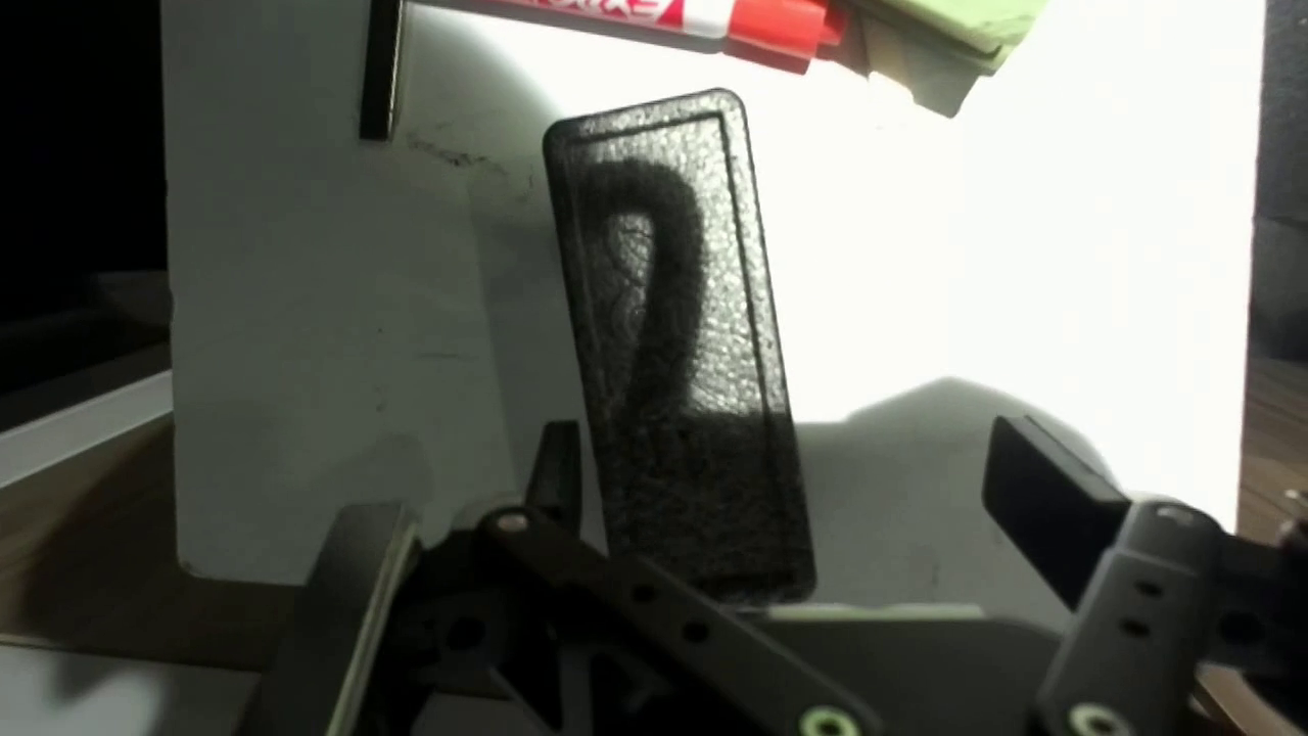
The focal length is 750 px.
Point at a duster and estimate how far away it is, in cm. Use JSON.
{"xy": [680, 337], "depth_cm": 17.8}
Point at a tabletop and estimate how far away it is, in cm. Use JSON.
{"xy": [327, 327], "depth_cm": 22.9}
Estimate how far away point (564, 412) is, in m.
0.22
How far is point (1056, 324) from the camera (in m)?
0.20
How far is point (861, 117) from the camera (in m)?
0.20
